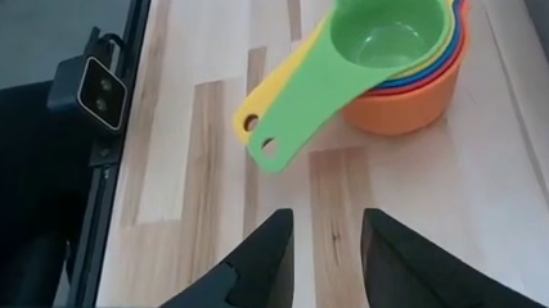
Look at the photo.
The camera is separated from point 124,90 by 13 in.
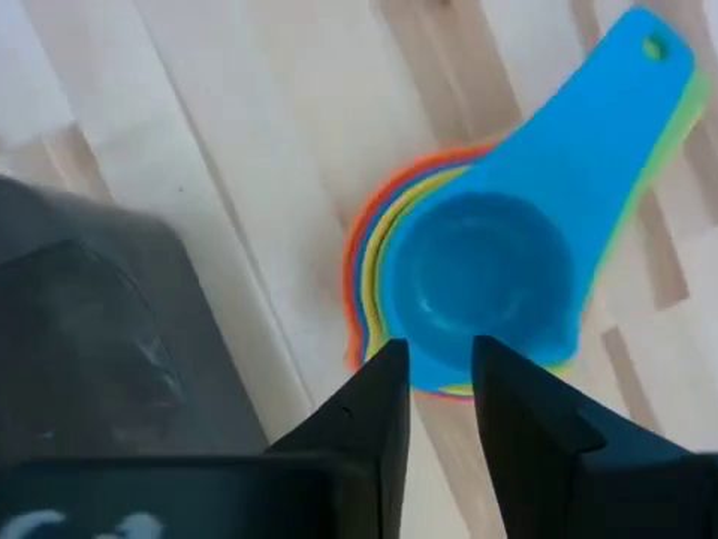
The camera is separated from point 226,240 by 8 in.
